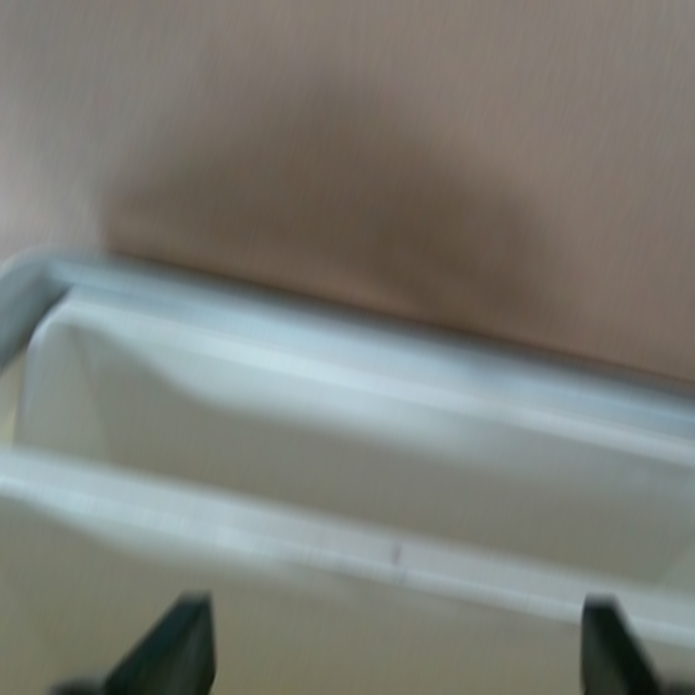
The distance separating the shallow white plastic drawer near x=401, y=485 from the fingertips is 8.9 cm.
